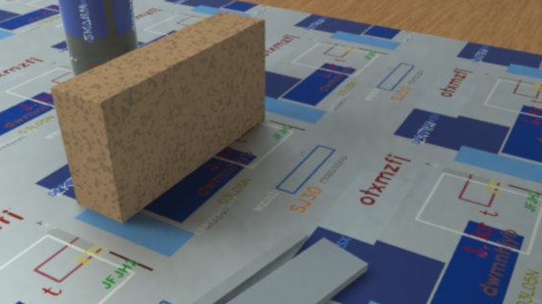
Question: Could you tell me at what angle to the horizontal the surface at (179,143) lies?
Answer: 90 deg

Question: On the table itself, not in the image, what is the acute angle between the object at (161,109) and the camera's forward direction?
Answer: 32 deg

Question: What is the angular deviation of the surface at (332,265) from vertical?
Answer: 90 deg

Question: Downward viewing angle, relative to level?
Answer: 31 deg

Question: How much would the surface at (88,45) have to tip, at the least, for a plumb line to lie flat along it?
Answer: 0 deg

